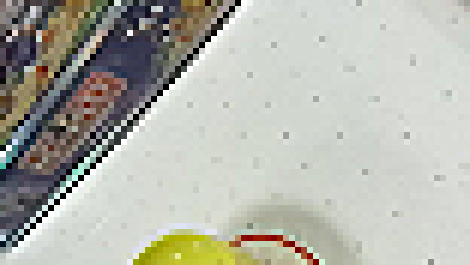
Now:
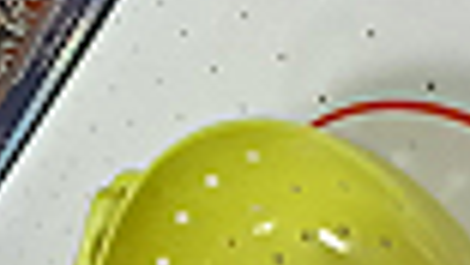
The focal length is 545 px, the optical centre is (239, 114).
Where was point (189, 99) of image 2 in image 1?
[179, 200]
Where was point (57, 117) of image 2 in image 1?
[89, 185]
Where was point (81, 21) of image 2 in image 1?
[115, 127]
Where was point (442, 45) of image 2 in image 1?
[308, 215]
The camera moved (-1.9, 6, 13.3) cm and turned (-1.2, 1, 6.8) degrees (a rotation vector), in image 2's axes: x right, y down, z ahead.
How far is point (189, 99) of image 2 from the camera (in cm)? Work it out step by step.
In image 1: (179, 200)
Lens distortion: small
Without the rotation = (179, 200) rotated by (1.2, -1, -6.8) degrees = (180, 196)
Parallax in y = 196 − 99 = 97 px
Pixels from centre = 196 − 114 = 82 px
Depth = (focal length × move down − pixels from centre × move ahead) ÷ parallax = (545 × 6 − 82 × 13.3) ÷ 97 = (3270 − 1090.6) ÷ 97 = 2179.4 ÷ 97 = 22.5 cm
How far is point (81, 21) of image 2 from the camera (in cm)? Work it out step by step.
In image 1: (115, 127)
Lens distortion: small
Without the rotation = (115, 127) rotated by (1.2, -1, -6.8) degrees = (107, 131)
Parallax in y = 131 − 21 = 110 px
Pixels from centre = 131 − 114 = 17 px
Depth = (focal length × move down − pixels from centre × move ahead) ÷ parallax = (545 × 6 − 17 × 13.3) ÷ 110 = (3270 − 226.1) ÷ 110 = 3043.9 ÷ 110 = 27.7 cm
